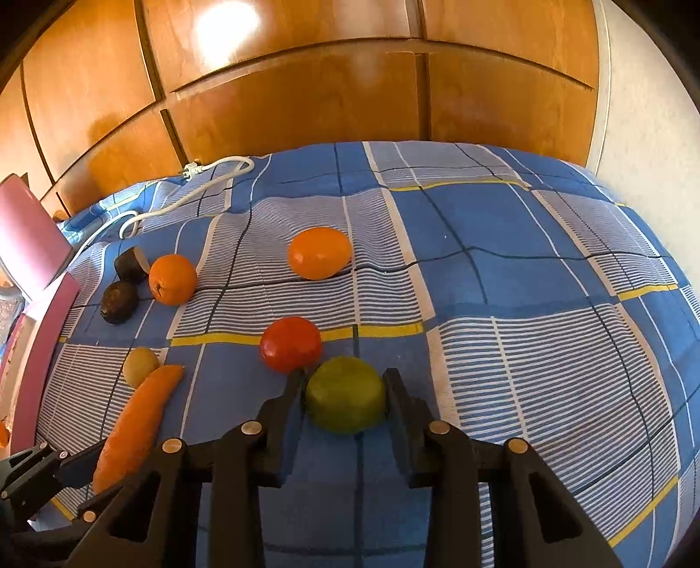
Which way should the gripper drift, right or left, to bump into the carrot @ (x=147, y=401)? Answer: left
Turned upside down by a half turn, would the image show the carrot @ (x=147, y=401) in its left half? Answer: no
